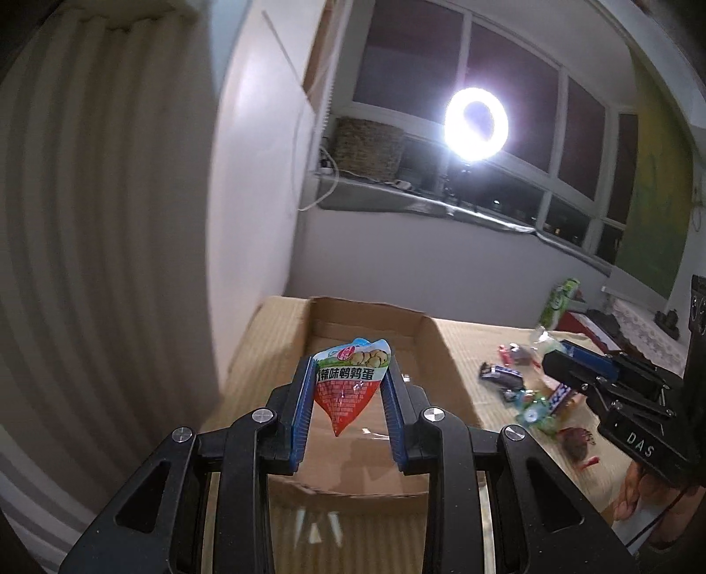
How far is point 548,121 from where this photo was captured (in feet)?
4.078

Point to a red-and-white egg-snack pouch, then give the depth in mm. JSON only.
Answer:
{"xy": [348, 389], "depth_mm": 102}

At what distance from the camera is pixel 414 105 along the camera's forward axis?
1248mm

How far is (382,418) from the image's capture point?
26.2 centimetres

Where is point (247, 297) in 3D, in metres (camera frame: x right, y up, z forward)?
(-0.141, -0.004, 0.362)

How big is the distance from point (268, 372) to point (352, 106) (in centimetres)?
145.7

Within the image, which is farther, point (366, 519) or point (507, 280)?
point (507, 280)

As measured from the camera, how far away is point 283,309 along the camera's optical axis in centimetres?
43.4

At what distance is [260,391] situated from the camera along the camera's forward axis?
271 millimetres

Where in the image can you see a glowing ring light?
[477, 122]

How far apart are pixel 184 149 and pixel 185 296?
0.376ft

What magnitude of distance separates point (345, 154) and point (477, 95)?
0.785m

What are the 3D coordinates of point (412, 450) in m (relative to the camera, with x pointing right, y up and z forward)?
(0.018, -0.043, 0.065)

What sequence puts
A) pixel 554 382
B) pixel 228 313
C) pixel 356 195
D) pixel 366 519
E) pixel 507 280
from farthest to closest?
pixel 507 280 > pixel 356 195 > pixel 554 382 > pixel 228 313 > pixel 366 519

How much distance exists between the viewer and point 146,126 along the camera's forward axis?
5.10 inches

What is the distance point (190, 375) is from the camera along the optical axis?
231 millimetres

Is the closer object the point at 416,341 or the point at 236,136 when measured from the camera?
the point at 236,136

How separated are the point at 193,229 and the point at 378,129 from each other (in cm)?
141.1

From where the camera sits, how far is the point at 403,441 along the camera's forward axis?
0.225 ft
